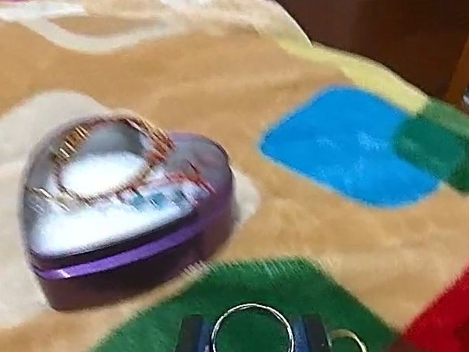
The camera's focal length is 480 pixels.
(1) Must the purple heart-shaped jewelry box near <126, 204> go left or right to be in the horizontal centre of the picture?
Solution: Right.
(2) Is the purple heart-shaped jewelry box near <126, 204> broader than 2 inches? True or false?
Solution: True.
